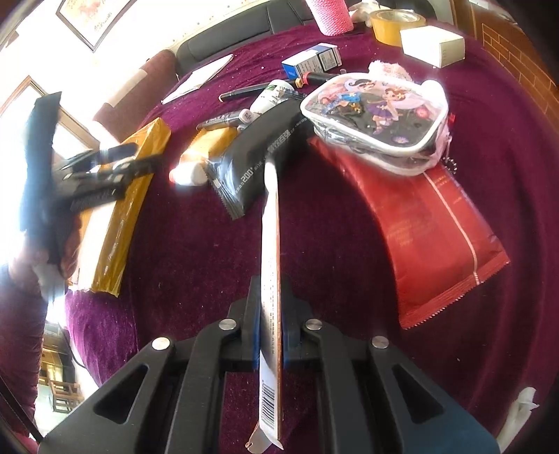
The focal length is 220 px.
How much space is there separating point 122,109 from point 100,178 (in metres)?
1.411

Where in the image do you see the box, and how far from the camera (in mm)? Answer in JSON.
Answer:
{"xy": [119, 217], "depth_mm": 231}

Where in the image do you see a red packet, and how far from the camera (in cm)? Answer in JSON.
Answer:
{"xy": [437, 227], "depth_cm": 9.0}

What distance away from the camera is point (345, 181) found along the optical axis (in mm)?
151

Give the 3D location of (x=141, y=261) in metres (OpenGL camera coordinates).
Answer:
(-0.150, -0.038, -0.220)

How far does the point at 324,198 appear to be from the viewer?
15.3cm

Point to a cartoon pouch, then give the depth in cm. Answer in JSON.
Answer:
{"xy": [377, 115], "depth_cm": 9.9}

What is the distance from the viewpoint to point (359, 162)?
0.404 ft

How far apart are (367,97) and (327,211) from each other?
84mm

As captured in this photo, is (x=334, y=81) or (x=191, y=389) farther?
(x=334, y=81)

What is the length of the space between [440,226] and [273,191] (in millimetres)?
100

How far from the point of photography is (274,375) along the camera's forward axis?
0.233 feet

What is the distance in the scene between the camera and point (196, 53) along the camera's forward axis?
1092 millimetres

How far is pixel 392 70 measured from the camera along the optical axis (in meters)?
0.134

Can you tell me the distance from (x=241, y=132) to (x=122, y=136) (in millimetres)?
1398

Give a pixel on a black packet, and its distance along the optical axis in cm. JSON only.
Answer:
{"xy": [259, 154], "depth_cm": 15.9}

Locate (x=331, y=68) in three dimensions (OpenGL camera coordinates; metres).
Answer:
(0.086, 0.223, -0.228)

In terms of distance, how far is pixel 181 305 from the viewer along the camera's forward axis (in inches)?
6.65

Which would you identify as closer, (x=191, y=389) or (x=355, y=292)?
(x=191, y=389)

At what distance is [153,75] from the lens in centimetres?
113.2

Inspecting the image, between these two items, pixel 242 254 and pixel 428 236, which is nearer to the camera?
pixel 428 236

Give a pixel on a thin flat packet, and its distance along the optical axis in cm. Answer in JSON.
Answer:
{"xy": [271, 244], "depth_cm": 11.1}
